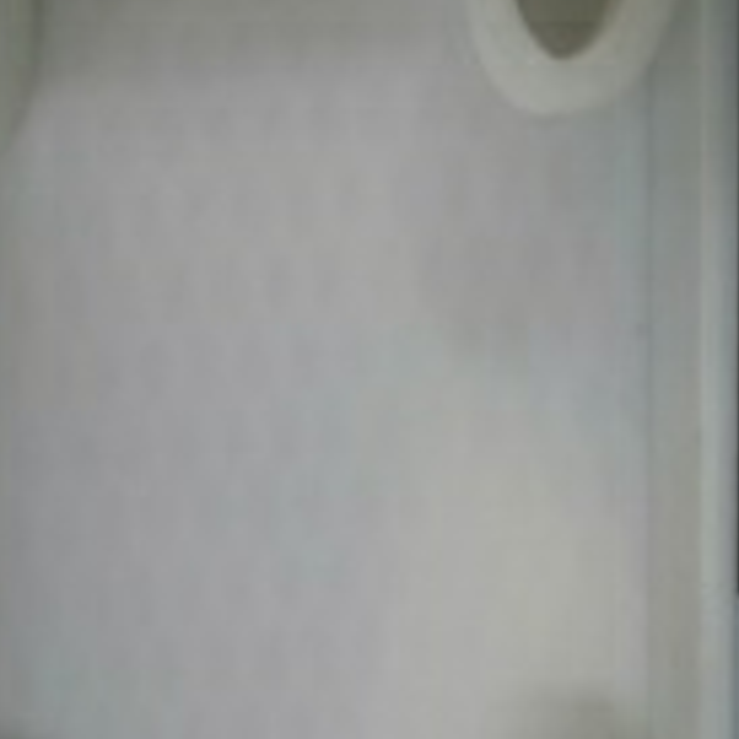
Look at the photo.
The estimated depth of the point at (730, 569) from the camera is 15.1 cm.
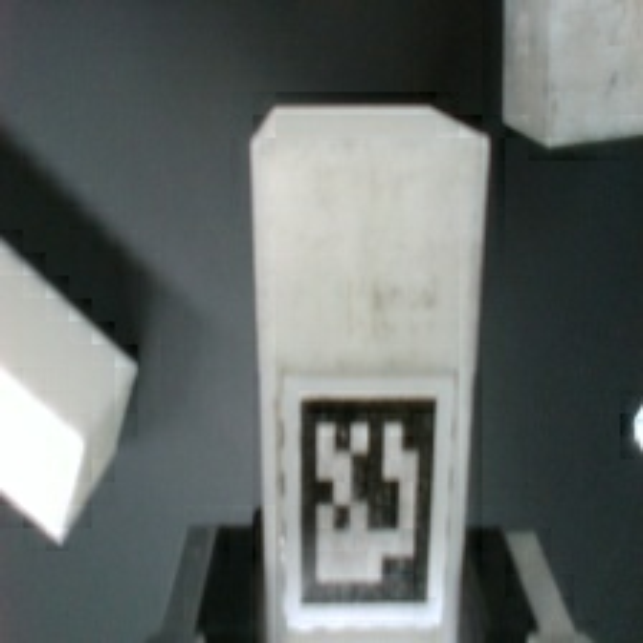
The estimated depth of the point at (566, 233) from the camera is 13.0 cm.
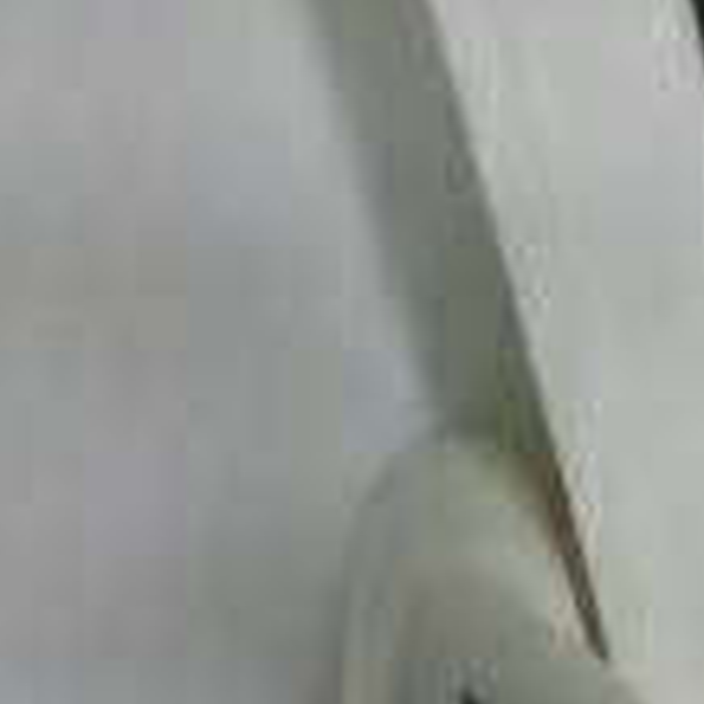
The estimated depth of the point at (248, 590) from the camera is 15.3 cm.
